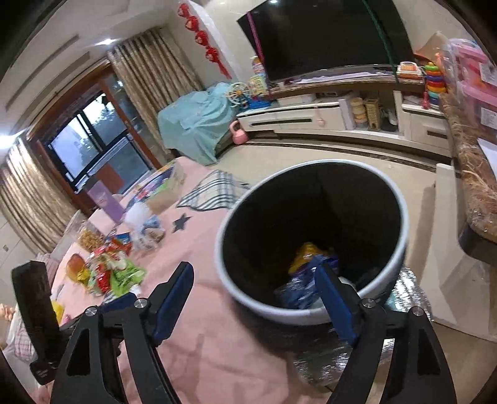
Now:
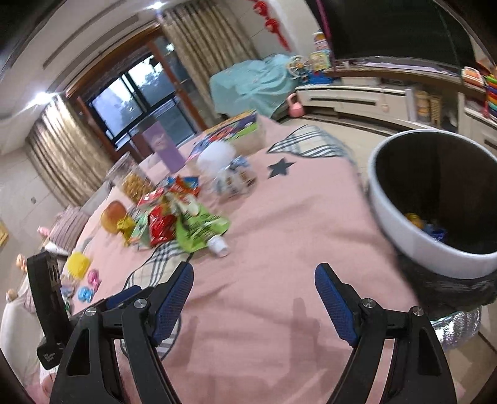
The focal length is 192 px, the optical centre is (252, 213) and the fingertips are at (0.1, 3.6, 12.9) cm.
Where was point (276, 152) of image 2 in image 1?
[182, 206]
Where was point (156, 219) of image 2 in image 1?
[99, 273]
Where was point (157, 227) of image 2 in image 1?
[101, 279]
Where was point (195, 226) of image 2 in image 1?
[122, 278]
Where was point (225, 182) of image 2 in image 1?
[139, 242]
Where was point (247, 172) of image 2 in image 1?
[155, 231]
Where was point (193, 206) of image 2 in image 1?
[122, 262]
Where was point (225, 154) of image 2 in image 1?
[141, 215]
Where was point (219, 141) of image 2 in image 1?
[141, 200]
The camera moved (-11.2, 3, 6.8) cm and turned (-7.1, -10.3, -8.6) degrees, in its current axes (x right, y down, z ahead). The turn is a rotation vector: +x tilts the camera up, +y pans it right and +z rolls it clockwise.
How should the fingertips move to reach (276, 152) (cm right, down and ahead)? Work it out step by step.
In image 1: (182, 206)
Lens distortion: too large to triangulate
Estimated depth ~ 33.0 cm
Right of the camera ~ 4.3 cm
Down from the camera ~ -11.0 cm
From the fingertips = (right, down, depth) - fingertips = (4.3, -11.0, 33.0) - (0.1, 3.6, 12.9) = (4.2, -14.6, 20.1) cm
Is that point where the fingertips would close? no
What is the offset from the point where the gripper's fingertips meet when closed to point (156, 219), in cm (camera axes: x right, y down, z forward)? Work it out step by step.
In image 1: (99, 273)
Lens distortion: too large to triangulate
Estimated depth ~ 28.3 cm
Right of the camera ~ -15.7 cm
Down from the camera ~ 1.0 cm
From the fingertips = (right, down, depth) - fingertips = (-15.7, 1.0, 28.3) - (0.1, 3.6, 12.9) = (-15.8, -2.6, 15.4) cm
Is that point where the fingertips would close? no
